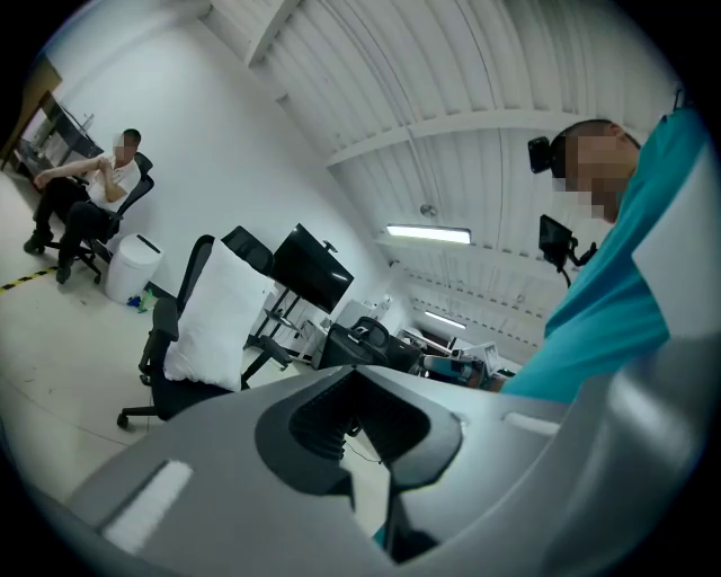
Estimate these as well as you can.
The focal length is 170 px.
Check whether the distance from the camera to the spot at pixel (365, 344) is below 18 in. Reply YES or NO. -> NO.
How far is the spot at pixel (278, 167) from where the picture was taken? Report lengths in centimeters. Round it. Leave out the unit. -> 177
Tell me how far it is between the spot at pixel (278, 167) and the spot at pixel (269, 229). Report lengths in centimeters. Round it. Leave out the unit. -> 81
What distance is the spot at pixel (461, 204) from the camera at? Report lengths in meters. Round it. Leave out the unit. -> 1.74
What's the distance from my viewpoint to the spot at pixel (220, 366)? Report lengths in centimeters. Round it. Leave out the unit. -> 58
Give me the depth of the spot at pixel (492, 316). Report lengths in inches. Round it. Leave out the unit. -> 132
